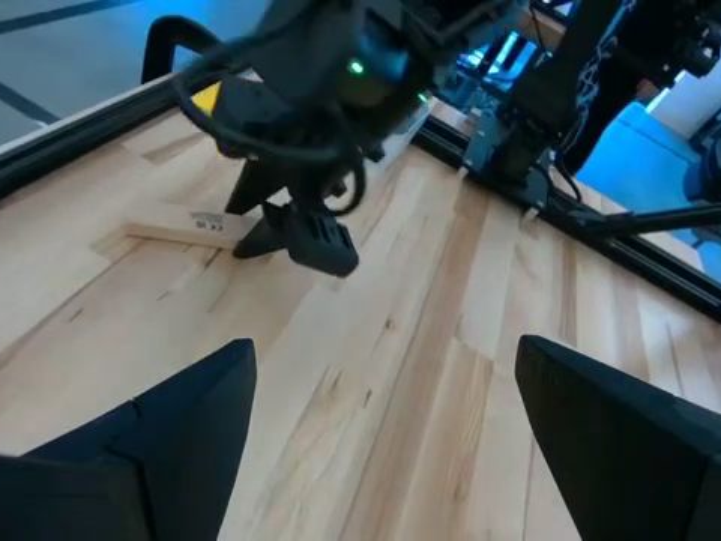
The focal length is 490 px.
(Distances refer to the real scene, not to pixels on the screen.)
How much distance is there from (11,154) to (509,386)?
44.4 centimetres

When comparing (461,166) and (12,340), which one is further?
(461,166)

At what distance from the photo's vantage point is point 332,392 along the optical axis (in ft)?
1.158

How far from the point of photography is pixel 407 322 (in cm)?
43.3

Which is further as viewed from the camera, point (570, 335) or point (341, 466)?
point (570, 335)

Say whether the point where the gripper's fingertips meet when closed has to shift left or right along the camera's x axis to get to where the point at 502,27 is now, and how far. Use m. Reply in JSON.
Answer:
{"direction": "right", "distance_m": 0.080}

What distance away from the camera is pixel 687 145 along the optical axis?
426.5 centimetres

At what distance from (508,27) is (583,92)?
315 mm

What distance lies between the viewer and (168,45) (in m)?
0.558

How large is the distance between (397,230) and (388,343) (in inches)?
5.98

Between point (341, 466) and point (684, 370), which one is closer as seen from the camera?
point (341, 466)

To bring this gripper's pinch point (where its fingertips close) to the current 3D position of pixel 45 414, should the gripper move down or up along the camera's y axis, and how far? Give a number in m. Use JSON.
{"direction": "down", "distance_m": 0.061}

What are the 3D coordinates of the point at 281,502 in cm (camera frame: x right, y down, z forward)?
(-4.7, 13.9, 28.7)

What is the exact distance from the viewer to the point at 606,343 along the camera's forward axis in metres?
0.536

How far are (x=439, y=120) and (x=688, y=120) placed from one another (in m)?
4.609

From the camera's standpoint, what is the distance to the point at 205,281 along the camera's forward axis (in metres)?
0.373

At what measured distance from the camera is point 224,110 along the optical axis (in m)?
0.318

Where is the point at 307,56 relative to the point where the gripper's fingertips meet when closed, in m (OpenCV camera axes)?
(-0.034, -0.134, 0.148)

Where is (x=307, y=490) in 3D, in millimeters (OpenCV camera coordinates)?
(-33, 136, 298)

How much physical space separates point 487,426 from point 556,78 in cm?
40.0

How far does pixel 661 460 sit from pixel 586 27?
56.2 cm

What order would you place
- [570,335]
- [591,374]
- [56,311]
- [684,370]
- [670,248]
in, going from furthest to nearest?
[670,248], [684,370], [570,335], [56,311], [591,374]

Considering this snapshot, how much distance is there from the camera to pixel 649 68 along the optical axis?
1.689 m

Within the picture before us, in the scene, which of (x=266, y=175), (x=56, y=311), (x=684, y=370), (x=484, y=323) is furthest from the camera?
(x=684, y=370)

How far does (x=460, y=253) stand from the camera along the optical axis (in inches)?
21.17

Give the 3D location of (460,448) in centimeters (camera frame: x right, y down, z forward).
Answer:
(7.4, 13.3, 36.6)

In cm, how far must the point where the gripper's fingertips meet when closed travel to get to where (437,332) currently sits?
33.9
